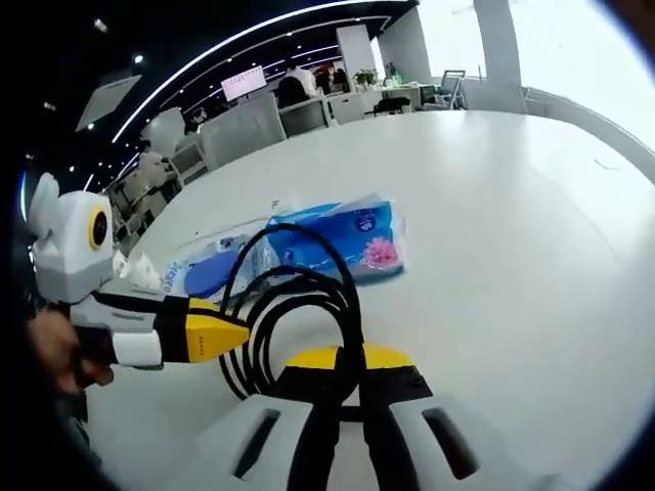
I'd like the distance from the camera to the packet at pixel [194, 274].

about 27 cm

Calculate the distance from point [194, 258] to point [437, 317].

about 37 cm

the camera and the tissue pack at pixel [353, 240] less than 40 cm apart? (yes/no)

yes

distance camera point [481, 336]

about 15 cm

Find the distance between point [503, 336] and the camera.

about 14 cm

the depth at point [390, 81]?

about 249 cm

